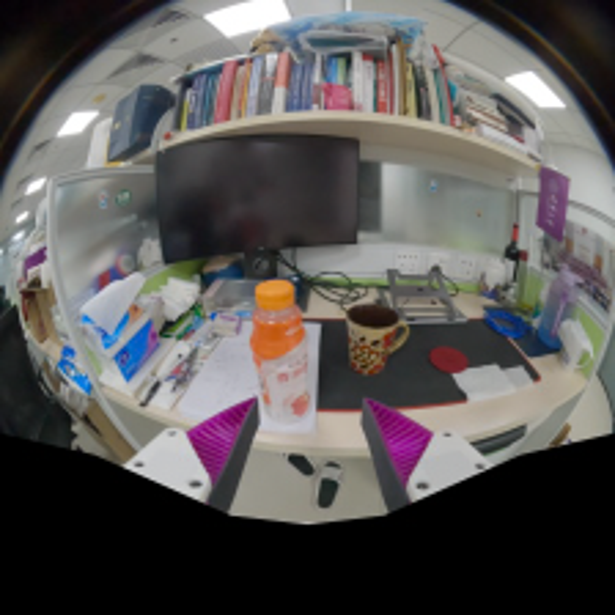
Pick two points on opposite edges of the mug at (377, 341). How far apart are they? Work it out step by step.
True size ≈ 11.7 cm
Edge pixels: (377, 306), (377, 372)
Size in pixels = 372 - 306 = 66 px
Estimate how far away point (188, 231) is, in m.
0.56
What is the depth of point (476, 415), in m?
0.28
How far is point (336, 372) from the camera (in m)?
0.41
